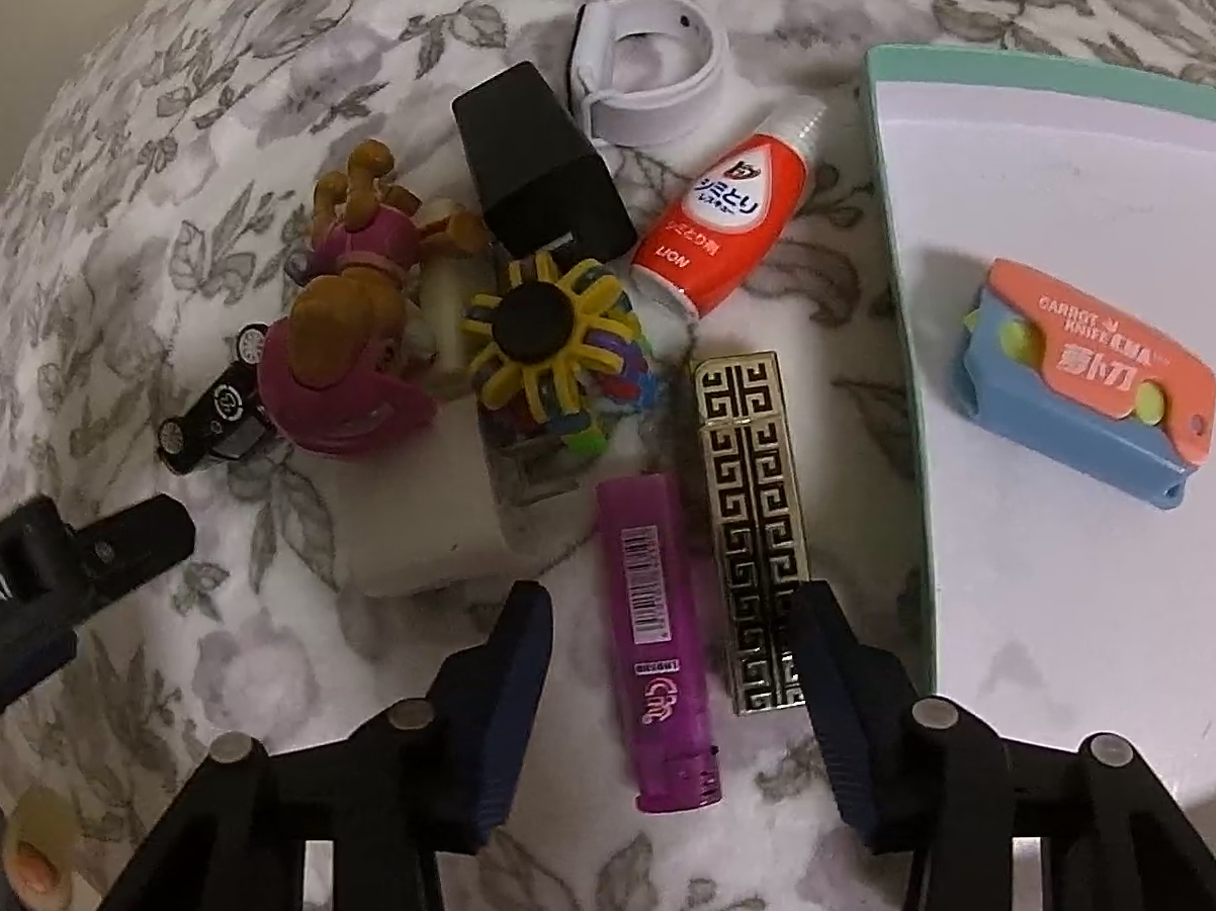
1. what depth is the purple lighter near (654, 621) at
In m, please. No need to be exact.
0.13 metres
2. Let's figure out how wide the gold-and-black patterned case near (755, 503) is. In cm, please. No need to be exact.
2 centimetres
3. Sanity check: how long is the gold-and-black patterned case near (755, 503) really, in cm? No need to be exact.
8 centimetres
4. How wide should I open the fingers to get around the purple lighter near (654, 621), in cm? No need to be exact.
2 centimetres
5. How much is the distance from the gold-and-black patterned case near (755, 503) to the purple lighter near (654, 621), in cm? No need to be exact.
3 centimetres
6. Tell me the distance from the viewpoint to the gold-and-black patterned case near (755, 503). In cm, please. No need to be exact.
13 centimetres
